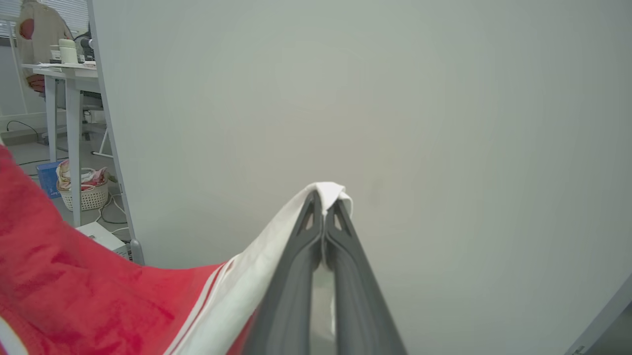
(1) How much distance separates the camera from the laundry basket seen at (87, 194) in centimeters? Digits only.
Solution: 130
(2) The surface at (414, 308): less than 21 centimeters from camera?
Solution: No.
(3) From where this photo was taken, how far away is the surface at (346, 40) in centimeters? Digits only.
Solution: 39
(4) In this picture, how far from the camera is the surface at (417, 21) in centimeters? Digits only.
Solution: 35
